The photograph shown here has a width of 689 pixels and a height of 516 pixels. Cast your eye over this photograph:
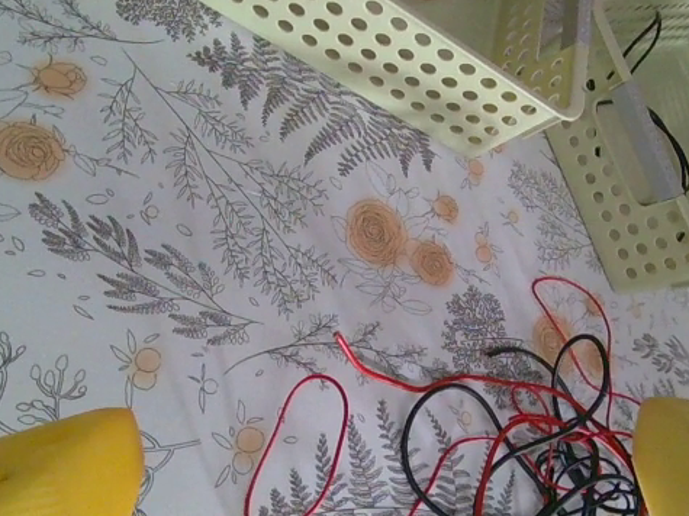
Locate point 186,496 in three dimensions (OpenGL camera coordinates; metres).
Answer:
(-0.065, -0.099, -0.244)

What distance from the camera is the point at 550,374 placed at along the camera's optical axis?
359 mm

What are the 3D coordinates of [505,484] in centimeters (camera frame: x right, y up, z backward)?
(9.1, -12.8, -32.1)

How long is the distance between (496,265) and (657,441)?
0.281 metres

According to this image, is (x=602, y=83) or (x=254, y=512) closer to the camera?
(x=254, y=512)

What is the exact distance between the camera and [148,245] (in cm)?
26.2

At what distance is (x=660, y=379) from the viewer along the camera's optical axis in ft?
1.351

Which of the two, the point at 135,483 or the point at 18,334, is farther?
the point at 18,334

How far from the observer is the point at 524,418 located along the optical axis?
318 millimetres

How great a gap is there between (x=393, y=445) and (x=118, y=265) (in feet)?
0.528

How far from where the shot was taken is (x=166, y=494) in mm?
240

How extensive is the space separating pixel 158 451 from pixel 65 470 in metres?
0.178

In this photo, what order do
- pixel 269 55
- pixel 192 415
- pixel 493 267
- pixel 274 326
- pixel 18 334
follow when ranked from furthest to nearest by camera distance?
1. pixel 493 267
2. pixel 269 55
3. pixel 274 326
4. pixel 192 415
5. pixel 18 334

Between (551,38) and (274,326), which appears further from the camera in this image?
(551,38)

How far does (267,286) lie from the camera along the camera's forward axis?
0.284m

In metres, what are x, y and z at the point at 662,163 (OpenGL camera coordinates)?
(0.198, 0.059, -0.337)

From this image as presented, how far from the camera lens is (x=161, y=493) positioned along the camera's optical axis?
0.240 meters

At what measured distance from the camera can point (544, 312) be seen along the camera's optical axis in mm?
371

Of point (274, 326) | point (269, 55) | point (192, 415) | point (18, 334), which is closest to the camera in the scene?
point (18, 334)

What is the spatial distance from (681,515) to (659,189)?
312 mm

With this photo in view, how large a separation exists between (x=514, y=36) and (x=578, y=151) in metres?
0.095

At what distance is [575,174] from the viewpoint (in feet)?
1.332

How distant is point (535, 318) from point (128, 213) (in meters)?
0.254
